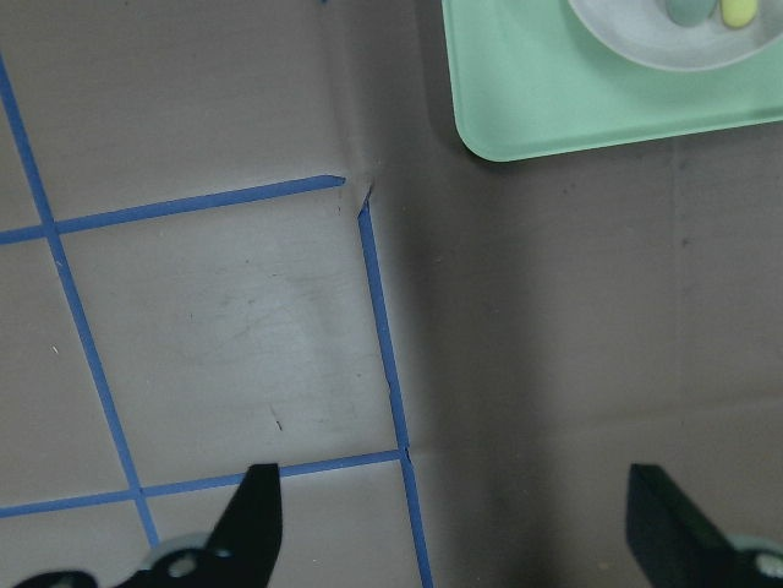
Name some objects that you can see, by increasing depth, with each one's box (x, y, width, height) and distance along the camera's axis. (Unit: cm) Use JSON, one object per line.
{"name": "white bowl", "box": [569, 0, 214, 71], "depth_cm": 40.5}
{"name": "light green tray", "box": [443, 0, 340, 162], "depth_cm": 41.2}

